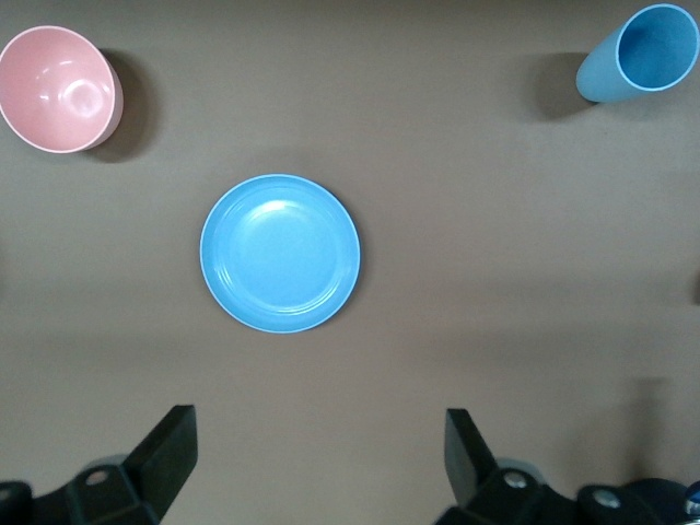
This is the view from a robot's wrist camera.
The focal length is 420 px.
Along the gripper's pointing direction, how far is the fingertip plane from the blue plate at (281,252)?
Roughly 38.0 cm.

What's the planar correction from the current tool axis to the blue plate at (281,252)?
Left by 7.6 cm and up by 3.1 cm.

